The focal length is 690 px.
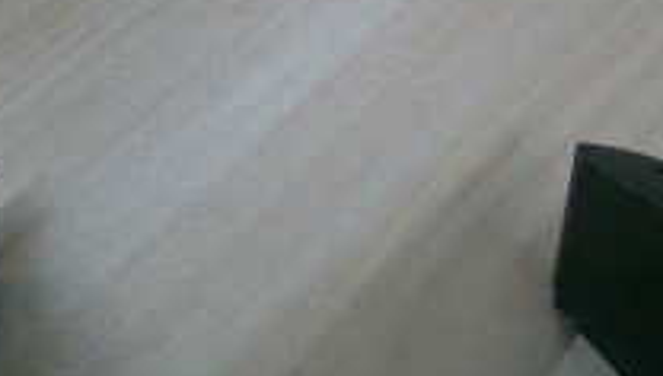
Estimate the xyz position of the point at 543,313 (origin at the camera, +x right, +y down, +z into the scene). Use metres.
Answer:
(0.032, 0.019, 0.115)

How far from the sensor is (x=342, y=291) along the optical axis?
0.363 feet

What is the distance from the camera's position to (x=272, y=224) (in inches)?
4.40

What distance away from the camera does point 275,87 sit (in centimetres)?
11.8

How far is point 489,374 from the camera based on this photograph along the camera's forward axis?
11.1cm

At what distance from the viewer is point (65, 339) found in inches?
3.98

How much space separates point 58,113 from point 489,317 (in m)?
0.077

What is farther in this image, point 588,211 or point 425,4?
point 425,4

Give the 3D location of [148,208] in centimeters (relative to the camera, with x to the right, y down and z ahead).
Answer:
(-3.0, 0.3, 10.9)

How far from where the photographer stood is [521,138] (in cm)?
12.3

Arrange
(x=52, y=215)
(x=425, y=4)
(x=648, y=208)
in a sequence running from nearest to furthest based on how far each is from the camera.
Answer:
(x=648, y=208) < (x=52, y=215) < (x=425, y=4)

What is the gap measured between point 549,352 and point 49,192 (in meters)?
0.082

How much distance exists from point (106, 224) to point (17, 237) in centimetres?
1.4

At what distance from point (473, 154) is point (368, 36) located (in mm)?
27

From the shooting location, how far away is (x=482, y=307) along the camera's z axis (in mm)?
114

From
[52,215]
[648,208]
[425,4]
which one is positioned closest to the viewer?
[648,208]

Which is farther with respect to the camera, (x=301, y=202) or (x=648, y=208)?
(x=301, y=202)

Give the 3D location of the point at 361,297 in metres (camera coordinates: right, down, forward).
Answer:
(0.004, 0.017, 0.111)

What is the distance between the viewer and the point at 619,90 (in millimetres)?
129

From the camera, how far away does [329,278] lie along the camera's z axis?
111mm

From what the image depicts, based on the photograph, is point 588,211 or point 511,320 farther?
point 511,320
